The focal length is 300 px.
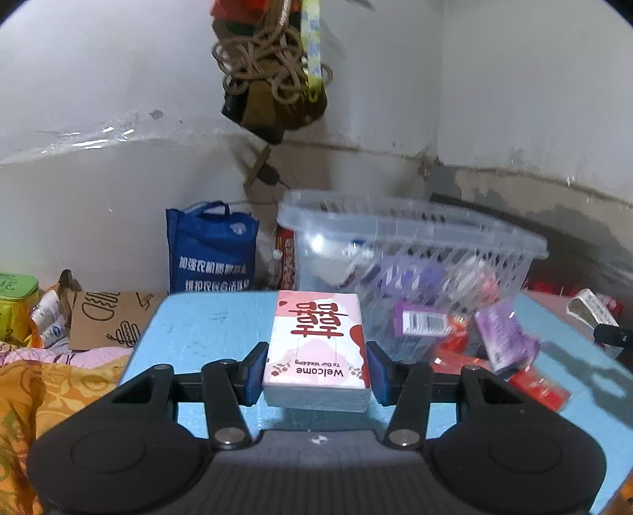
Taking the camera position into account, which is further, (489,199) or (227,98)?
(489,199)

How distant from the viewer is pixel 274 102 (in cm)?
60.7

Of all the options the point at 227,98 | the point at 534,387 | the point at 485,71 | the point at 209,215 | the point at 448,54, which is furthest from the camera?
the point at 448,54

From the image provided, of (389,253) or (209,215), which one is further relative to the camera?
(209,215)

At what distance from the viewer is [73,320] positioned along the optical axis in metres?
0.64

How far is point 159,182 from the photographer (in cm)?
73.9

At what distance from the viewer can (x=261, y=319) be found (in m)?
0.32

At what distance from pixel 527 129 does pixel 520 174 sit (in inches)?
7.83

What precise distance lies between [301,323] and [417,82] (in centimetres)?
138.6

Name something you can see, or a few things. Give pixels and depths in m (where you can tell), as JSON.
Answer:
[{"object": "light blue desk", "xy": [206, 329], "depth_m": 0.292}, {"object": "clear slatted plastic basket", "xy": [415, 238]}, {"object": "purple packet", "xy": [505, 337], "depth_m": 0.225}]

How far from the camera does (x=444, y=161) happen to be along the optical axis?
123.9cm

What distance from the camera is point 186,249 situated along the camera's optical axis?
74.1cm

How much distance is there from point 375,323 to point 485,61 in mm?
1416

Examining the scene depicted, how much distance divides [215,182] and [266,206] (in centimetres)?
19.0

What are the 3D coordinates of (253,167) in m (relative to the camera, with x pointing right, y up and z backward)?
(-0.196, 0.356, -0.864)

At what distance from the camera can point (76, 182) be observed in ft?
1.95

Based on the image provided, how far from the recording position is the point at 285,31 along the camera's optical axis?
1.775 ft

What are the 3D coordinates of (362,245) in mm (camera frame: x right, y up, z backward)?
(36, 27, -226)
